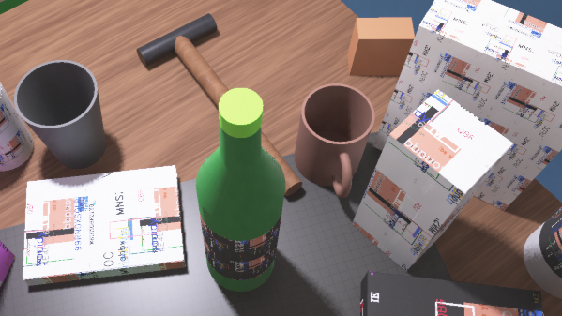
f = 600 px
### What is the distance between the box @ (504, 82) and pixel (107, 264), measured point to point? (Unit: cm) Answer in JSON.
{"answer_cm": 43.4}

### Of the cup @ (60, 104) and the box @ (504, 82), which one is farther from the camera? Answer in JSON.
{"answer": "cup"}

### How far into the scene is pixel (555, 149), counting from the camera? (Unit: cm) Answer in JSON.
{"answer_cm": 59.8}

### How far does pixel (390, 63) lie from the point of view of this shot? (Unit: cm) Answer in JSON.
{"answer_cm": 78.2}

